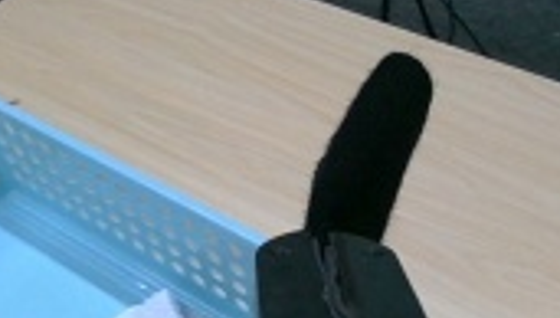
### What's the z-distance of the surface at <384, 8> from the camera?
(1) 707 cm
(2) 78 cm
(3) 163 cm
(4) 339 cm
3

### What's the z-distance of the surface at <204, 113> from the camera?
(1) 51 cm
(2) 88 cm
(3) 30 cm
1

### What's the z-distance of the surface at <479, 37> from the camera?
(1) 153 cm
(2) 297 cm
1

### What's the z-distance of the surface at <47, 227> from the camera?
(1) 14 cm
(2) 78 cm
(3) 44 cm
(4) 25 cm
3

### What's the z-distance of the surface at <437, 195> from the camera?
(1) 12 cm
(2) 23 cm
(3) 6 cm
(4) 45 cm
4

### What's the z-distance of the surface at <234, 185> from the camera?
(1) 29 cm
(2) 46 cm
2

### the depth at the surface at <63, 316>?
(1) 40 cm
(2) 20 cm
1

